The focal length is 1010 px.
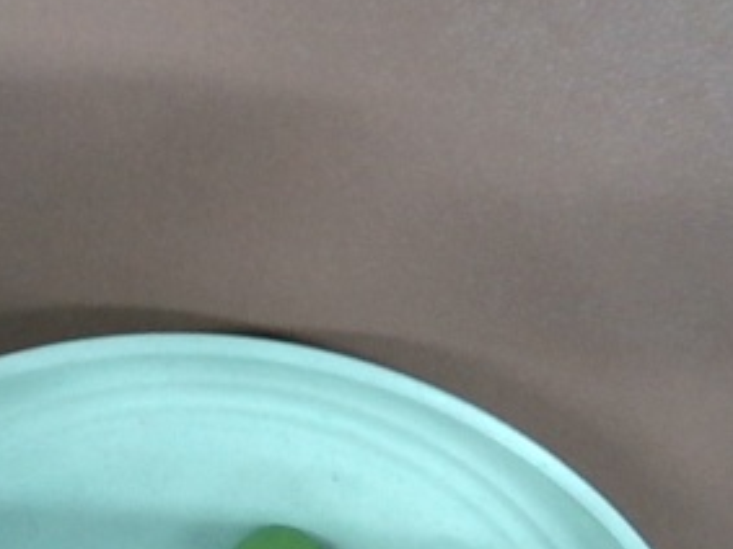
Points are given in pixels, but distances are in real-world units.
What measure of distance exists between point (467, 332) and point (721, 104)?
6.1 centimetres

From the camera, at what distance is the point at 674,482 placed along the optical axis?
0.20 m

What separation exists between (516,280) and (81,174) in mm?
82

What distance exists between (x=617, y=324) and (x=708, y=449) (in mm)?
32

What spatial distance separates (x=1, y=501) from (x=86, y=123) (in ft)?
0.23

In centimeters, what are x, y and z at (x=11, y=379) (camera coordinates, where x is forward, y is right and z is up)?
(16.2, -5.9, -1.7)

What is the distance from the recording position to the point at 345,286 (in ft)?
0.61

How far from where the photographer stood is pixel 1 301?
18.4 centimetres

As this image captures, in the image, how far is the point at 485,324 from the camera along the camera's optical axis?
19.0 cm

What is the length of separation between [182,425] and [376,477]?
37mm

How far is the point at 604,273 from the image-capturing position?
7.45 inches

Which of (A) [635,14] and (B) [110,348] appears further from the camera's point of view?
(A) [635,14]

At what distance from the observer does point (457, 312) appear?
18.9 centimetres

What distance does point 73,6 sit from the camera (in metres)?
0.17

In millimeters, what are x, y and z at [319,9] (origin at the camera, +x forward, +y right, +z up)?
(177, -8, 46)

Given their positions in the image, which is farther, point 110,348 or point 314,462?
point 314,462

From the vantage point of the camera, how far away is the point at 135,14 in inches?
6.93

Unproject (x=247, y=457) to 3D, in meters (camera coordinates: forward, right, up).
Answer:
(0.184, -0.022, -0.034)

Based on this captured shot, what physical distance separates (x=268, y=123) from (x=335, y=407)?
0.172ft

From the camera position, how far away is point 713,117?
0.18 metres

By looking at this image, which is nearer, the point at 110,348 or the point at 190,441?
the point at 110,348
